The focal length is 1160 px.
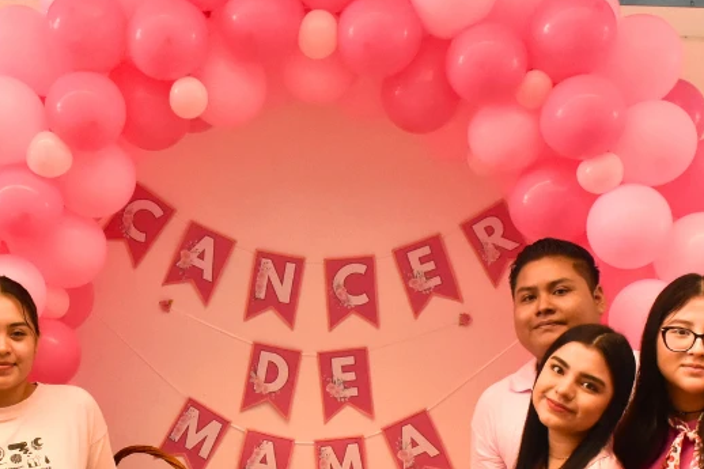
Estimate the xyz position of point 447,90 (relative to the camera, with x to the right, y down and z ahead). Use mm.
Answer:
(210, -316, 2632)

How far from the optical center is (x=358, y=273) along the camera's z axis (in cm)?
309

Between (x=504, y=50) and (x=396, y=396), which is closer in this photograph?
(x=504, y=50)

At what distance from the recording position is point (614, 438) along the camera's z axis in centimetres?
214

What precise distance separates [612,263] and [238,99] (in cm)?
89

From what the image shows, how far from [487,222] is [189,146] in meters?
0.82

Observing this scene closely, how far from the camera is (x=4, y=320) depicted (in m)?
2.23

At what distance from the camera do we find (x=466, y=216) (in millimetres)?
3118

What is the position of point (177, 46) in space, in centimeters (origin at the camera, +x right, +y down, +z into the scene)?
(-37, -39, 246)

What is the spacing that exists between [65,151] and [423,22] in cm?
81

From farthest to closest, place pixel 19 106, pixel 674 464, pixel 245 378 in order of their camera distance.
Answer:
pixel 245 378 > pixel 19 106 > pixel 674 464

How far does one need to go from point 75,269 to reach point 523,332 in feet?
3.27

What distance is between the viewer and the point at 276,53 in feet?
8.50

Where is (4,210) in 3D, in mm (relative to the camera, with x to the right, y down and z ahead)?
(-740, -53, 2439)

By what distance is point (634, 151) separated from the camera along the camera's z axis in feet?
8.25

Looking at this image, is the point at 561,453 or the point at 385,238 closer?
the point at 561,453

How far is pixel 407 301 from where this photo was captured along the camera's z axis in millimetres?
3101

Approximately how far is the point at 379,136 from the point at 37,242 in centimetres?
102

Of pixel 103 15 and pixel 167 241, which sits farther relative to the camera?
pixel 167 241

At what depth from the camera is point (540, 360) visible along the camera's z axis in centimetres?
222

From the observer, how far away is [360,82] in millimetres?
3090

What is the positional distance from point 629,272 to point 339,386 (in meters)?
0.87

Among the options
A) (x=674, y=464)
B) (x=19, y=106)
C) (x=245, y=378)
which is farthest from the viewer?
(x=245, y=378)
